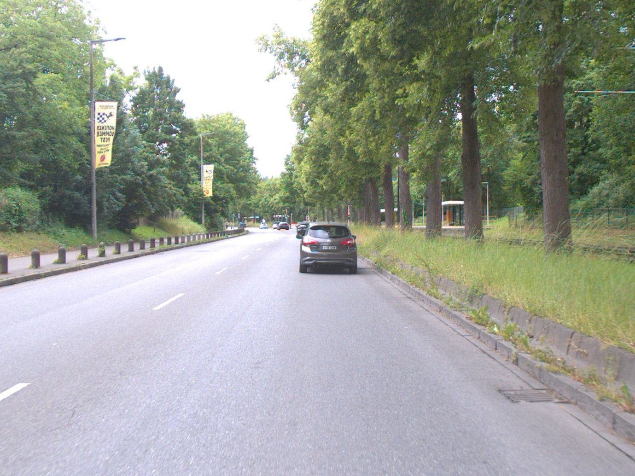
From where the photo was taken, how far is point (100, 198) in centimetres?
4292

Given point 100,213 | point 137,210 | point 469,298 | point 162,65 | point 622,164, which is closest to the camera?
point 469,298

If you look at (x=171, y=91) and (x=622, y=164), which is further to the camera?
(x=171, y=91)

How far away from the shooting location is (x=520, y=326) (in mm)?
9224

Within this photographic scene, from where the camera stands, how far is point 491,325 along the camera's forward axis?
10214 mm

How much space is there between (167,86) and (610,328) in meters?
62.3

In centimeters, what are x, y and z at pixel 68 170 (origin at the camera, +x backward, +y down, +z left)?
(-3975, -343, 1331)

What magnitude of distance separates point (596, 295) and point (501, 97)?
49.5 feet

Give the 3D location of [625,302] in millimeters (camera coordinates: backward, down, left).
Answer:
(-7405, 609, -3070)

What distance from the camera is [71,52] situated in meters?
43.3

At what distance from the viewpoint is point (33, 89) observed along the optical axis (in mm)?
35780

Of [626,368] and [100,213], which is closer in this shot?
[626,368]

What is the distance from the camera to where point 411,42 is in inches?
554

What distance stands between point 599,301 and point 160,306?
7.96 meters

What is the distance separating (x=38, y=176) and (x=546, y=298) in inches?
1345

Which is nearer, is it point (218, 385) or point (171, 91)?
point (218, 385)

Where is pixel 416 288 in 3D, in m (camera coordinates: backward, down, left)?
(-16.25, 1.04, -2.16)

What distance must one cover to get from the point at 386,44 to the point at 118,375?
890 cm

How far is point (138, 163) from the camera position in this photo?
45.9 meters

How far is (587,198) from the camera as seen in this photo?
49482mm

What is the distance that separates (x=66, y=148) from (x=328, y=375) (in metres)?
35.7

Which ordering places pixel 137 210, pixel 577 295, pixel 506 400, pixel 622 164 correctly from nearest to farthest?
pixel 506 400
pixel 577 295
pixel 622 164
pixel 137 210

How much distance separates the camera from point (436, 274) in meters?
14.6
